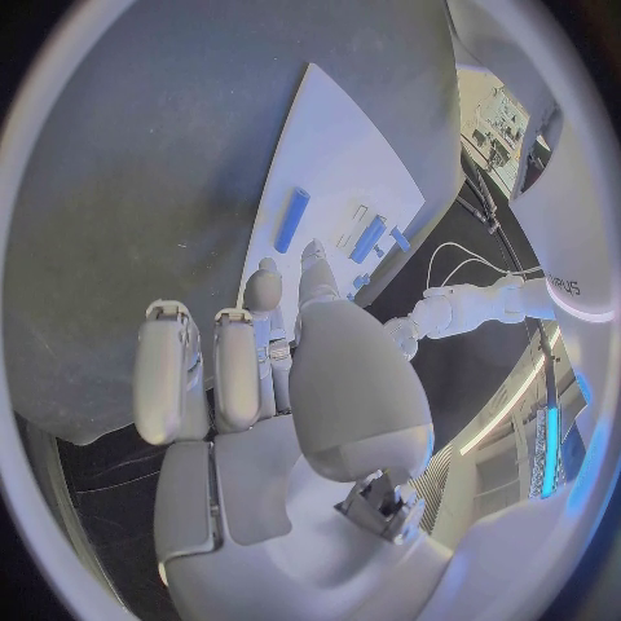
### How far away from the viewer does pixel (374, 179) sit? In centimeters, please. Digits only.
17.6

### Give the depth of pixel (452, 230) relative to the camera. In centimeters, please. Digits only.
56.0

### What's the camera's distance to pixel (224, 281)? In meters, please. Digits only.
0.166

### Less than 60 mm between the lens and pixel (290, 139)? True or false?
false

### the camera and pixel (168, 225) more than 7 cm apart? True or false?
true

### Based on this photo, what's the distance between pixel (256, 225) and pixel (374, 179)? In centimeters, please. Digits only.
14.6

